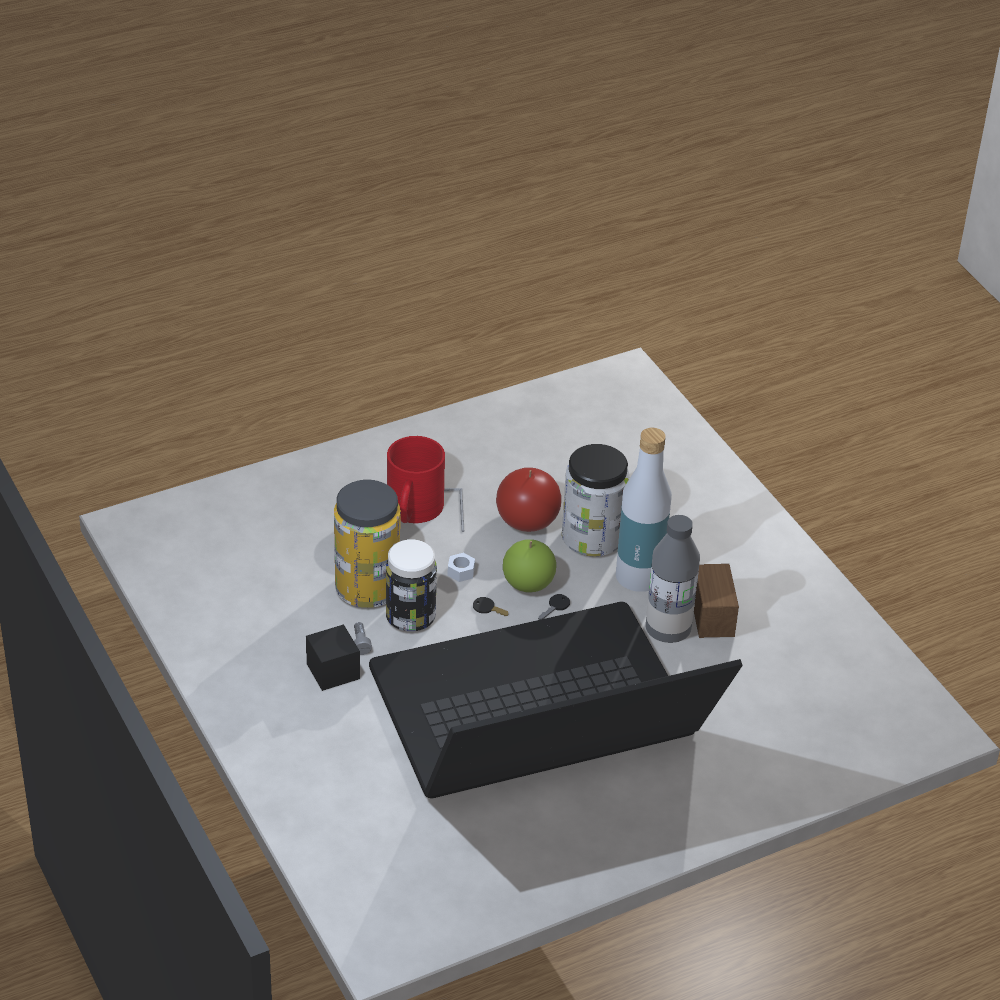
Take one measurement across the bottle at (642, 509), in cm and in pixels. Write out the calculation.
True size ≈ 5.7 cm
Opposite edges: (622, 507), (669, 512)
Size in pixels = sqrt((669 - 622)^2 + (512 - 507)^2) = 47 px
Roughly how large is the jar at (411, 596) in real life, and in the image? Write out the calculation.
True size ≈ 11.6 cm
Opposite edges: (411, 539), (411, 631)
Size in pixels = 631 - 539 = 92 px
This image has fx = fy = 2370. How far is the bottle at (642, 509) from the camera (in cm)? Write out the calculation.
Distance = focal length * true size / size in pixels = 2370 * 5.7 / 47 = 287.4 cm
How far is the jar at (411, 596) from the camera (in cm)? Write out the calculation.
Distance = focal length * true size / size in pixels = 2370 * 11.6 / 92 = 298.8 cm
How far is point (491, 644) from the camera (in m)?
2.883
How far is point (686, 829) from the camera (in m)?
2.689
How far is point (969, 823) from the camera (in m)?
3.534
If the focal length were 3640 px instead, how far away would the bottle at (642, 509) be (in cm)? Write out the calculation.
Distance = focal length * true size / size in pixels = 3640 * 5.7 / 47 = 441.4 cm
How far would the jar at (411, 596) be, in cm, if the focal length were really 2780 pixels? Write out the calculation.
Distance = focal length * true size / size in pixels = 2780 * 11.6 / 92 = 350.5 cm
